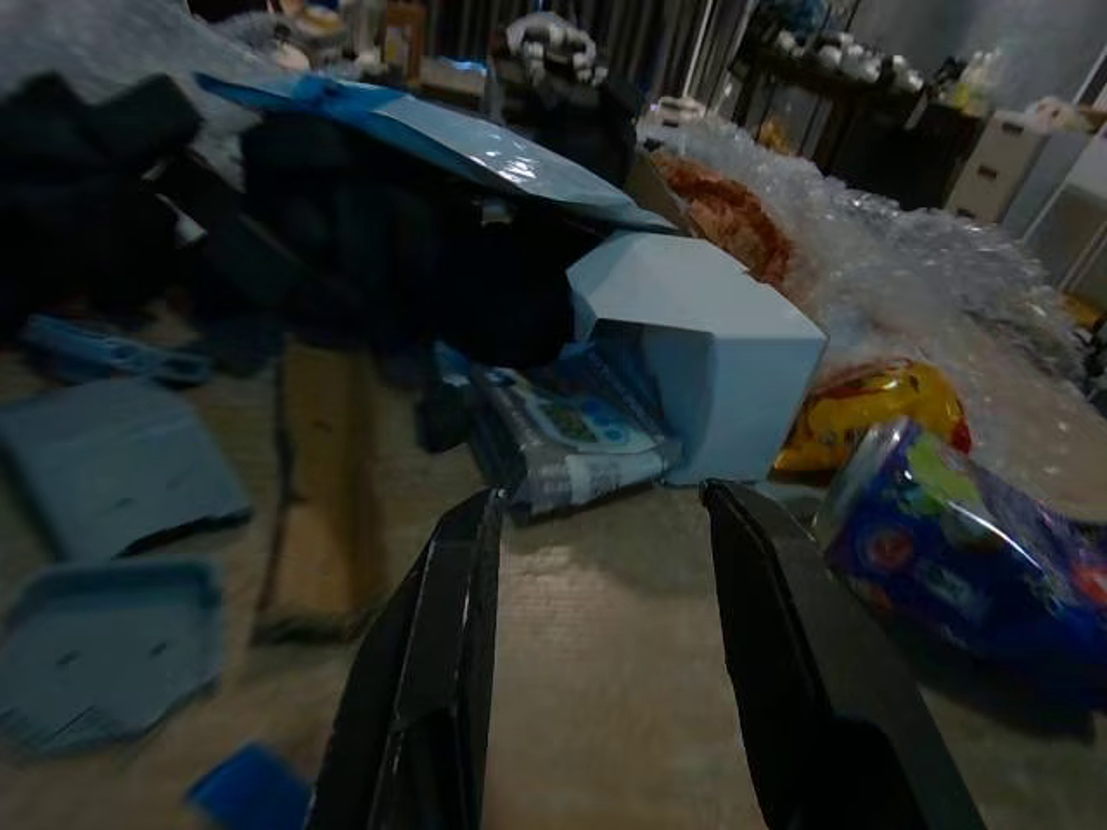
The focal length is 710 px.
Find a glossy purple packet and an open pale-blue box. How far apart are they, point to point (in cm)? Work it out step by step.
Glossy purple packet: pixel (967, 547), depth ≈ 19.8 cm
Open pale-blue box: pixel (701, 355), depth ≈ 24.0 cm
Difference in the image plane ≈ 8.8 cm
Depth difference = 24.0 - 19.8 = 4.2 cm
Distance = sqrt(difference in the image plane^2 + depth difference^2) = sqrt(8.8^2 + 4.2^2) = 9.8 cm
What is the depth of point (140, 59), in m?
0.294
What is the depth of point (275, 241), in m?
0.270
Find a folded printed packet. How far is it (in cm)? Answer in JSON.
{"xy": [571, 441], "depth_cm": 25.3}
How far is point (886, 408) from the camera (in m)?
0.265
